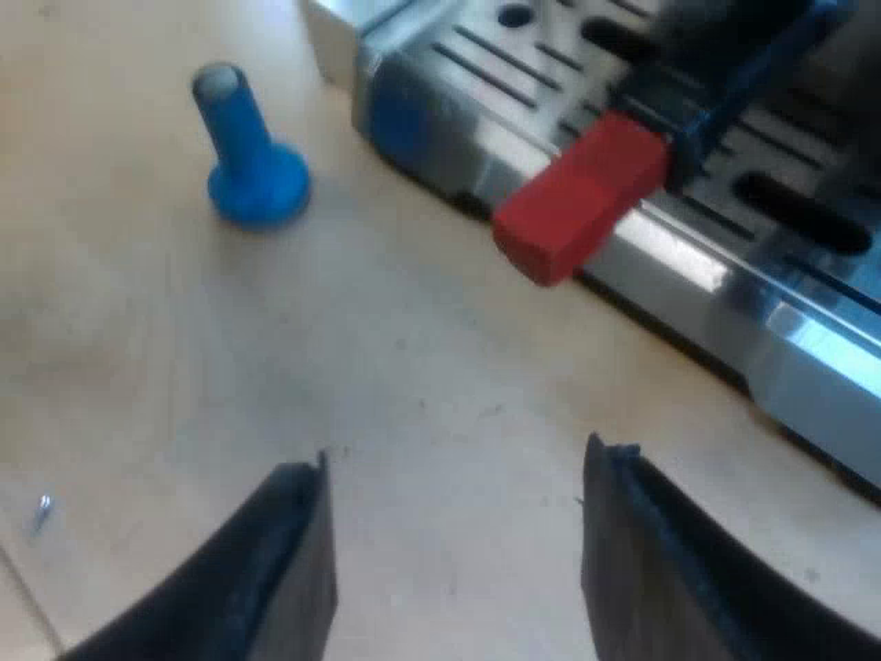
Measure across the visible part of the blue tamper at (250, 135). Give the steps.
True size: about 7.5 cm
Opposite edges: (239, 68), (266, 228)
Size in the image = sqrt((266 - 239)^2 + (228 - 68)^2) = 162 px
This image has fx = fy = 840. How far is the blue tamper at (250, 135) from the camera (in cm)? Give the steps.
Distance from the camera = focal length * true size / size in the image = 840 * 7.5 / 162 = 38.9 cm
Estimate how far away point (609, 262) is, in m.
0.356
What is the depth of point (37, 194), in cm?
44.1
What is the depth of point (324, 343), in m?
0.373
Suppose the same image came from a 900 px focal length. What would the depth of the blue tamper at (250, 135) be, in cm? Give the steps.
Distance from the camera = focal length * true size / size in the image = 900 * 7.5 / 162 = 41.7 cm
